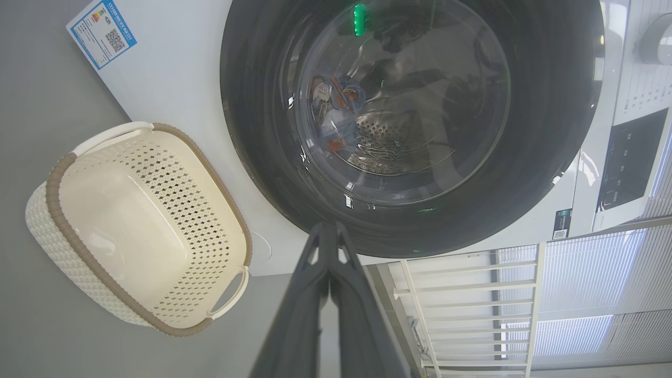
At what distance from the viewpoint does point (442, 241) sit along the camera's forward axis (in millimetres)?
413

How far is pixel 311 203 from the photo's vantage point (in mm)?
420

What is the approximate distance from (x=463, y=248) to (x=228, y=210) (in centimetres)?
41.6

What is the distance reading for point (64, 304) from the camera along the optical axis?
31.9 centimetres

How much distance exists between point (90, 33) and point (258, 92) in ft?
0.990

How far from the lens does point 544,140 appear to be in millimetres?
307

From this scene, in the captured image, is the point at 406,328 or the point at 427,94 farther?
the point at 406,328

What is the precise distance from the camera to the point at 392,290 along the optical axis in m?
1.541

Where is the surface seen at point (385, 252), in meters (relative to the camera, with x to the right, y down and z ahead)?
(0.085, 0.119, 0.444)

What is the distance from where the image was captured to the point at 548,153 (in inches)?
12.24

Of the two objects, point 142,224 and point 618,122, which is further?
point 142,224

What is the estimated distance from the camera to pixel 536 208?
1.277 ft

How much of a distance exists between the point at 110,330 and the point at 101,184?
222 millimetres

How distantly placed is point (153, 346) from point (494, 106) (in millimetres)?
635

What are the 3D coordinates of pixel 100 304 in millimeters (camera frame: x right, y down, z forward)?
(-308, 158, 321)

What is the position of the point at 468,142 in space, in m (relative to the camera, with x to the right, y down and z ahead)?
(0.195, -0.061, 0.376)

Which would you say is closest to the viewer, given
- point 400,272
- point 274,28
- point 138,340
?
point 274,28

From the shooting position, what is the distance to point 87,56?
39.4 cm

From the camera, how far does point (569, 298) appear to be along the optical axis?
63.27 inches

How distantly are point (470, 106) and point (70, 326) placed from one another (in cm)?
61.8

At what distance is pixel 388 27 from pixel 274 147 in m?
0.223

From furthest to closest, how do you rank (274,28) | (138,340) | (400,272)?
(400,272) → (138,340) → (274,28)

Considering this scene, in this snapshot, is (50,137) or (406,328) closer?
(50,137)
